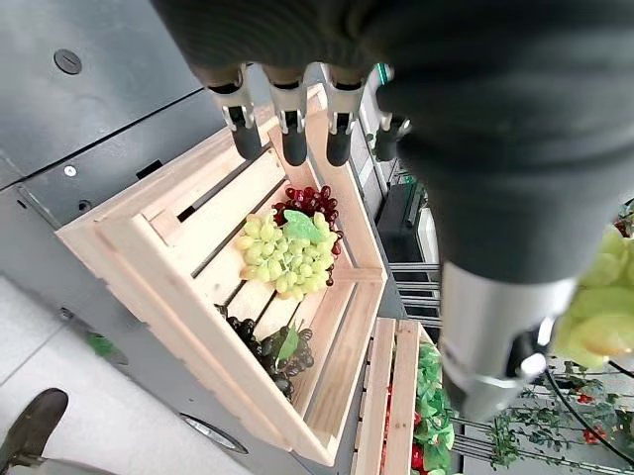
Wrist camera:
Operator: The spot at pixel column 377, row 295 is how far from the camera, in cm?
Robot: 52.7cm
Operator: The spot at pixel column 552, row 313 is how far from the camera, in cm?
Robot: 6.2cm
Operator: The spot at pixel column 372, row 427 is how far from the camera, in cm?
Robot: 67.2cm
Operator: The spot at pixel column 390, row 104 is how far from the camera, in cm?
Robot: 6.1cm
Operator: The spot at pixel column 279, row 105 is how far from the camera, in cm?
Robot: 15.8cm
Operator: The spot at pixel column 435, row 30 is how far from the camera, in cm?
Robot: 4.6cm
